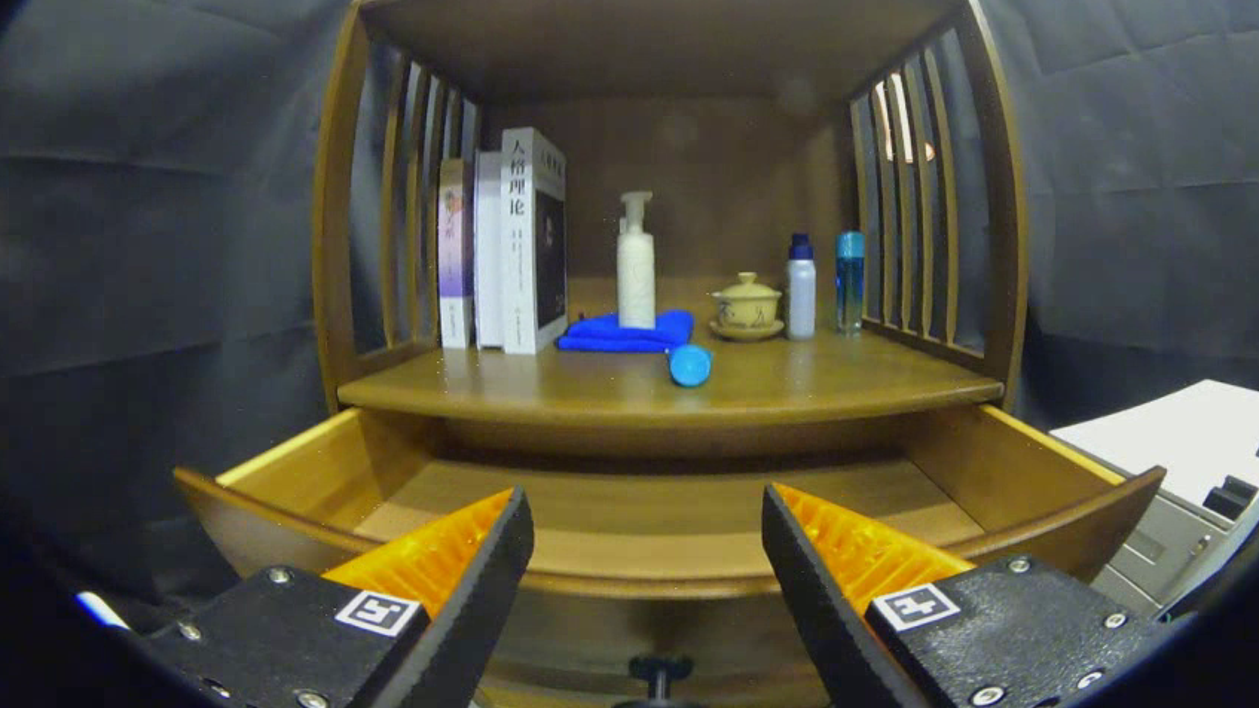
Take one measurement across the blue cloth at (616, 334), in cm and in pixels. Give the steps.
Actual span ≈ 14.3 cm
Opposite edges: (560, 338), (691, 329)
Span in pixels = √((691 − 560)² + (338 − 329)²) = 131 px
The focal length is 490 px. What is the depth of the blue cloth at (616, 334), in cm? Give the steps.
Distance = focal length × actual span / span in pixels = 490 × 14.3 / 131 = 53.5 cm
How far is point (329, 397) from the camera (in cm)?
32.4
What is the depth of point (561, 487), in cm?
39.9
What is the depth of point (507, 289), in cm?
49.8
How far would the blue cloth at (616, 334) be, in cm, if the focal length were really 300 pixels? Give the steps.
Distance = focal length × actual span / span in pixels = 300 × 14.3 / 131 = 32.7 cm
